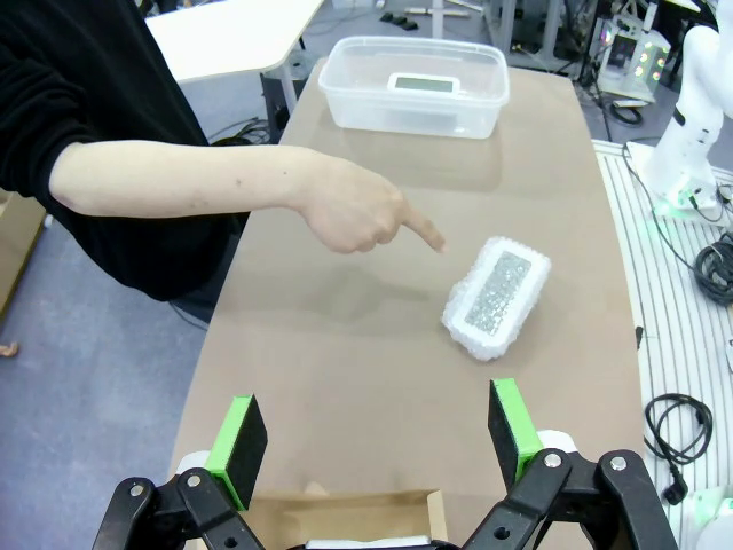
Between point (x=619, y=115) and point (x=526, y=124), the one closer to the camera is point (x=526, y=124).
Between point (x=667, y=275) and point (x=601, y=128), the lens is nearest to point (x=667, y=275).
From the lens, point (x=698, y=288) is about 2.2 ft away.
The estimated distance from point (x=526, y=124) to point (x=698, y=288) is 1.6 ft.
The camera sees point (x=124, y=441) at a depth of 4.4 ft.
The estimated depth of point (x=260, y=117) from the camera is 7.2 ft.
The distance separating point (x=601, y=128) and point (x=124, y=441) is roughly 9.0 ft.
